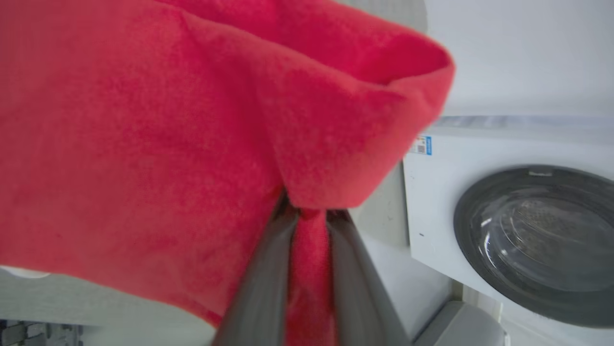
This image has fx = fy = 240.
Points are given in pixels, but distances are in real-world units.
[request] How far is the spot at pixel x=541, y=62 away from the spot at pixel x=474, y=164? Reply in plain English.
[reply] That's roughly 10.8 inches.
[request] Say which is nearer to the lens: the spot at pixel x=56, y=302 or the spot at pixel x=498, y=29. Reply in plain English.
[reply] I'd say the spot at pixel x=56, y=302.
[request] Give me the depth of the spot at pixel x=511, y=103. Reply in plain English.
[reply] Roughly 25.0 inches from the viewpoint.
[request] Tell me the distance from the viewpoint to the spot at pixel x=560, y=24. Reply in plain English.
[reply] Estimated at 16.8 inches.
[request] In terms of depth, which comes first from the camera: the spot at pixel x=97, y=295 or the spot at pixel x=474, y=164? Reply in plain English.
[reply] the spot at pixel x=97, y=295
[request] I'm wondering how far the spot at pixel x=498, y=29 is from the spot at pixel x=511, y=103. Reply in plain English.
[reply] Best guess: 9.3 inches.
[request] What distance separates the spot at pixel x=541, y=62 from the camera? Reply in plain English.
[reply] That's 20.5 inches.
